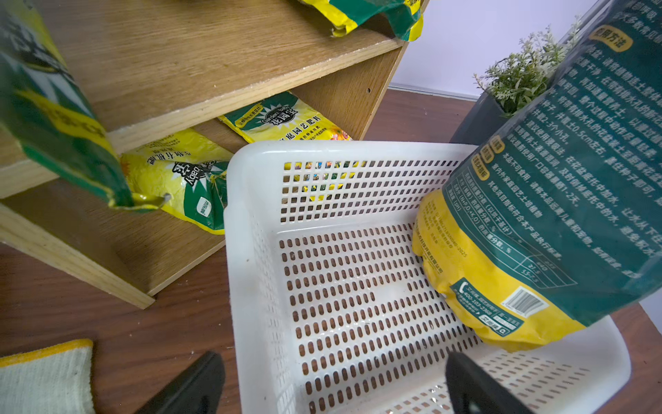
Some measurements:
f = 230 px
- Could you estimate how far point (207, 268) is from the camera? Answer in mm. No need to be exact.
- About 244mm.
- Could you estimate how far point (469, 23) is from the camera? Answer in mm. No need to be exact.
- About 457mm.
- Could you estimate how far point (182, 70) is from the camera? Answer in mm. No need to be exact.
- About 120mm.
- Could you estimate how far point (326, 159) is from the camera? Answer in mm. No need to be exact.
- About 219mm.
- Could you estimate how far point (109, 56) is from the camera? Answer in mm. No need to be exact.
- About 111mm.
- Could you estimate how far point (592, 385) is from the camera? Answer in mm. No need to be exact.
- About 194mm.
